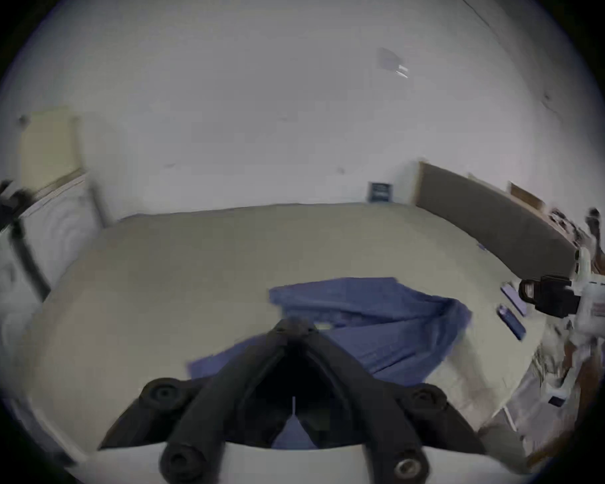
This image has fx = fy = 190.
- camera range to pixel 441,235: 31 in
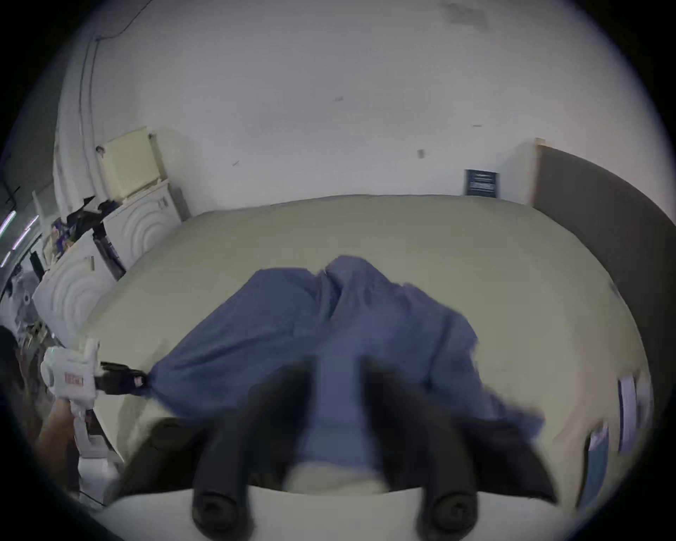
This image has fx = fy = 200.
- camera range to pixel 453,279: 14 in
